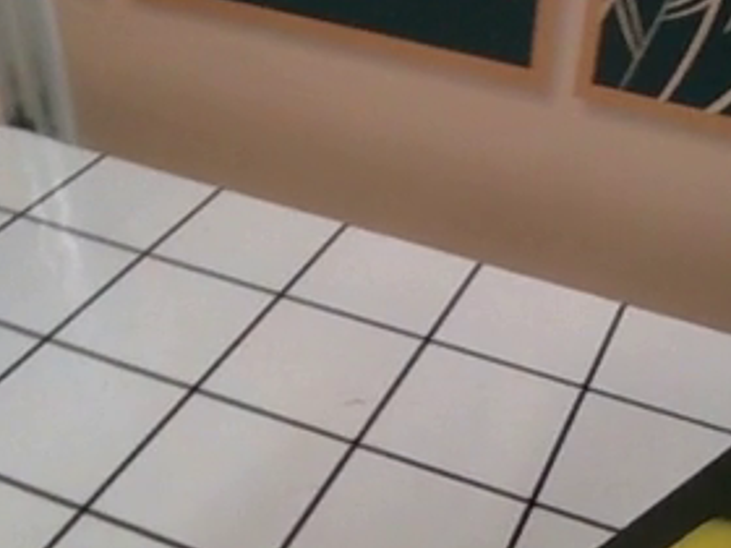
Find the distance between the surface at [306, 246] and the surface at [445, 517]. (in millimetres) It comes to 255 mm.
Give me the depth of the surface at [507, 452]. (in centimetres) About 54.7 cm from the camera.
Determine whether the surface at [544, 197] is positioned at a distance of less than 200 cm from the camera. yes
